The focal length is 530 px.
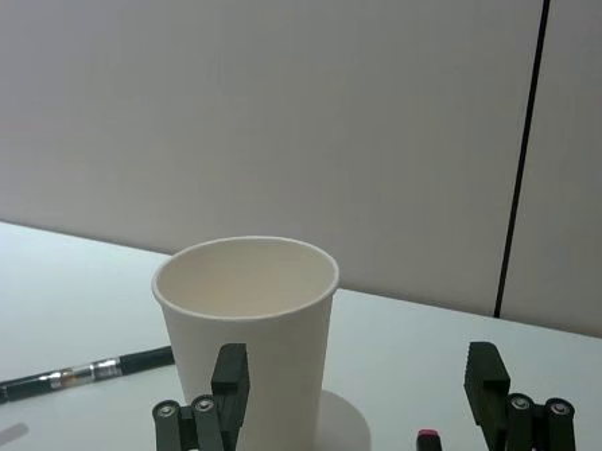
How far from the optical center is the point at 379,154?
0.425 meters

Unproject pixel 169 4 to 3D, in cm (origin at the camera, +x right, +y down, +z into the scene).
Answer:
(-10.9, -18.4, 45.1)

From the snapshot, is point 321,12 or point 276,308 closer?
point 276,308

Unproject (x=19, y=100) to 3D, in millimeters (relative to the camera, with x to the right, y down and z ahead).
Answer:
(-286, -127, 553)

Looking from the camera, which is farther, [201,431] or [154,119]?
[154,119]

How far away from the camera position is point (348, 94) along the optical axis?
1.371 feet

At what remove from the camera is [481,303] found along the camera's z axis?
1.432ft

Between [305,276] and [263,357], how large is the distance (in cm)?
6.2

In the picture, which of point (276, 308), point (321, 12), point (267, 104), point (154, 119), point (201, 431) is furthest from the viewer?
point (154, 119)

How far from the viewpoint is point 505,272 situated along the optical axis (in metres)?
0.423

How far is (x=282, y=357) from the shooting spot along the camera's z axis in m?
0.232

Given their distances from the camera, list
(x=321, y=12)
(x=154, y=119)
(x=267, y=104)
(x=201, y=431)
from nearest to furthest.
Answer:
1. (x=201, y=431)
2. (x=321, y=12)
3. (x=267, y=104)
4. (x=154, y=119)

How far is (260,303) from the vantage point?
0.987 feet

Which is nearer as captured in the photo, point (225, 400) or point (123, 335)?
point (225, 400)

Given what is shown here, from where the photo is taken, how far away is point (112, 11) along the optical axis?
1.553 ft

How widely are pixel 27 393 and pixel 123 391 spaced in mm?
59

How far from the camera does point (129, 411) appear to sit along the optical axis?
0.328 metres

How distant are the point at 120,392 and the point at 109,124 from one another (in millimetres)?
278

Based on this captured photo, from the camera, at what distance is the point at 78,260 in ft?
1.732

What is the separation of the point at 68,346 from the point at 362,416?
0.737 feet

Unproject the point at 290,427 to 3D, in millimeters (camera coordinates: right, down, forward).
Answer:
(-5, 100, 258)

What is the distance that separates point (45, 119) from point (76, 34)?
100 mm

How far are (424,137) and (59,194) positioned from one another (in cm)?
39.5
